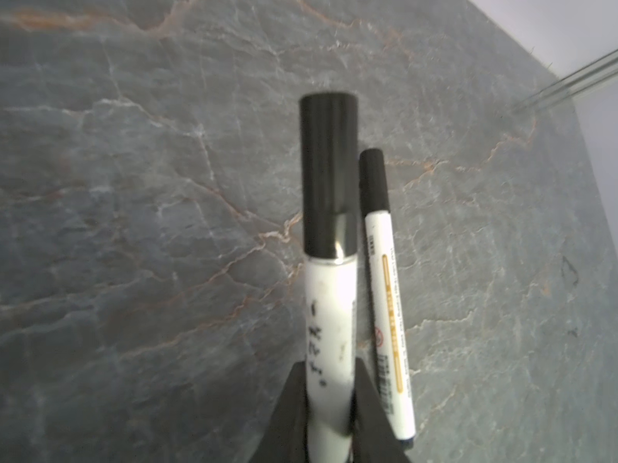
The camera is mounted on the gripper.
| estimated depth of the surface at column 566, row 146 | 36.0 centimetres |
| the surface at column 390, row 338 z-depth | 12.3 centimetres |
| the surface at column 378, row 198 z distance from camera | 13.8 centimetres |
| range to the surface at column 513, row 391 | 18.3 centimetres |
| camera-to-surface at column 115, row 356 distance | 8.5 centimetres |
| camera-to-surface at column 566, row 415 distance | 21.3 centimetres |
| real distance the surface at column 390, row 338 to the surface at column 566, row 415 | 22.5 centimetres |
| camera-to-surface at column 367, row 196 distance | 14.0 centimetres |
